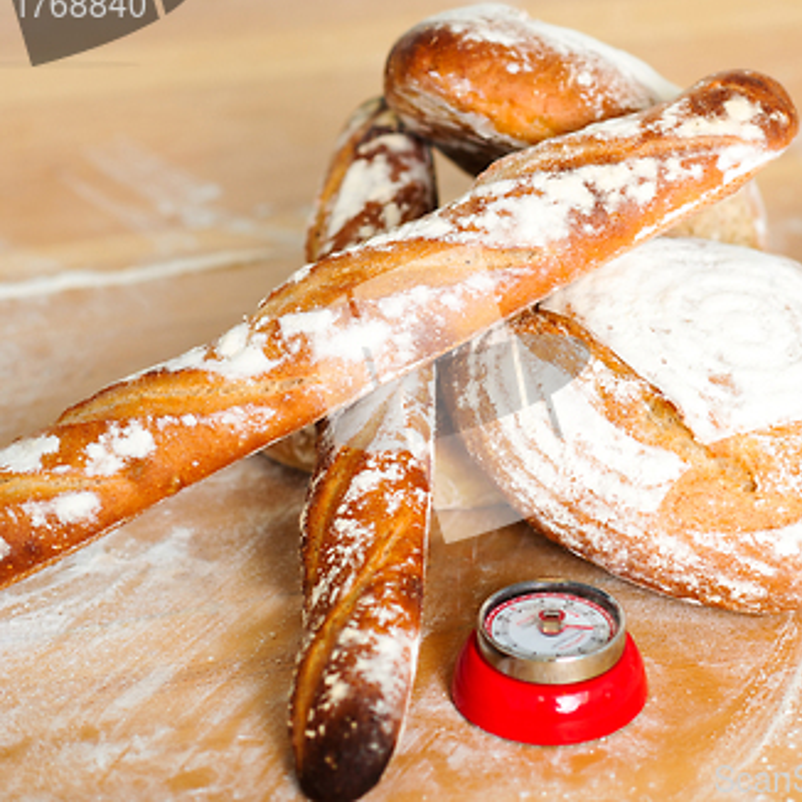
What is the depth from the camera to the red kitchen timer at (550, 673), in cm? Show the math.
Edge pixels: (452, 680), (646, 679)
Physical size across the line of sight ~ 7.2 cm
Apparent size = sqrt((646 - 452)**2 + (680 - 679)**2) = 194 px
Focal length ~ 1910 px
Depth = focal length * physical size / apparent size = 1910 * 7.2 / 194 = 70.9 cm
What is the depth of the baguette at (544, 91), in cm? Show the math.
Edge pixels: (383, 74), (759, 191)
Physical size across the line of sight ~ 17.2 cm
Apparent size = sqrt((759 - 383)**2 + (191 - 74)**2) = 394 px
Depth = focal length * physical size / apparent size = 1910 * 17.2 / 394 = 83.4 cm
